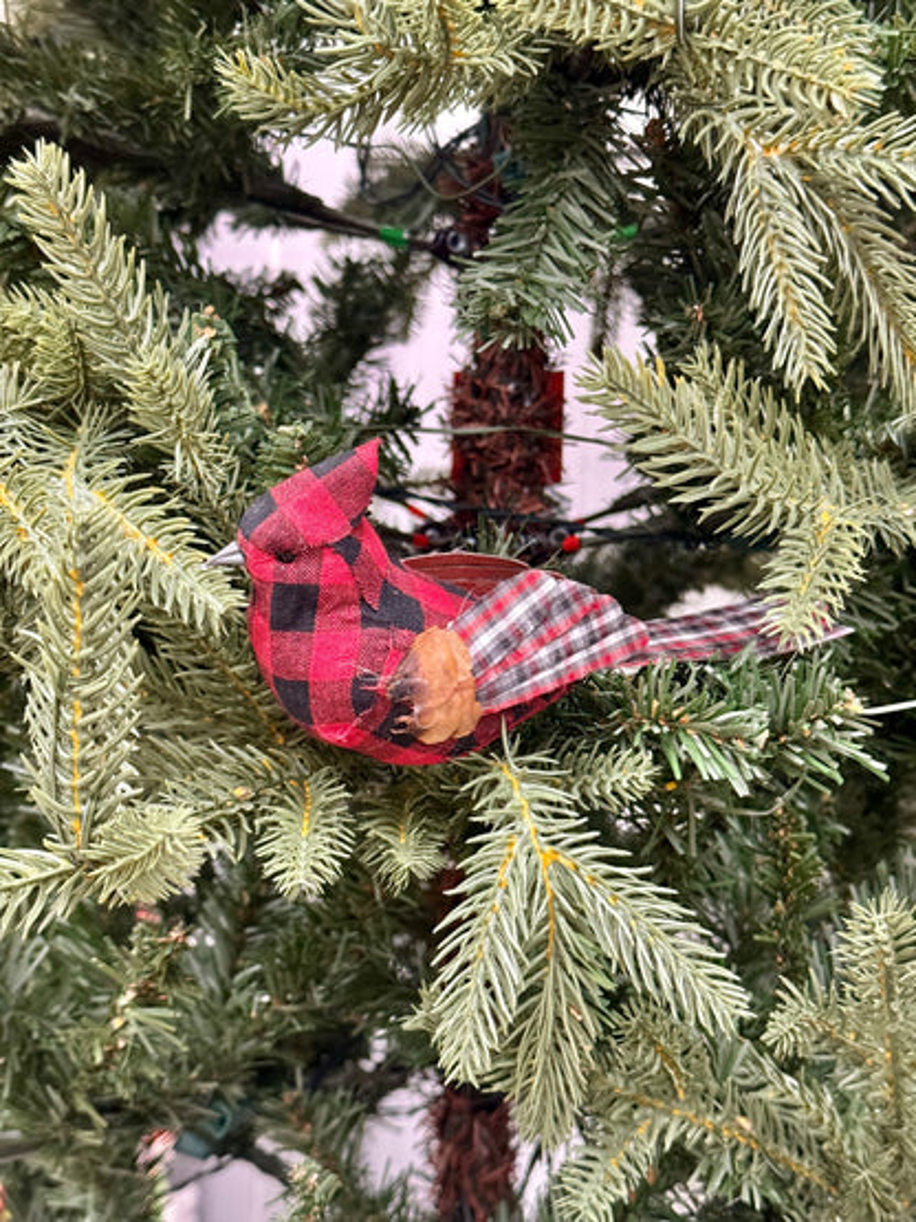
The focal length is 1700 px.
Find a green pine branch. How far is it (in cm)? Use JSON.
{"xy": [553, 952], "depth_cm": 46.4}
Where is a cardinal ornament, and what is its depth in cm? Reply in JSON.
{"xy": [430, 626], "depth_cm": 48.5}
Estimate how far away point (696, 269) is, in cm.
55.8
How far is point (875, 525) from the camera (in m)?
0.508
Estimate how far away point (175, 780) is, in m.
0.485
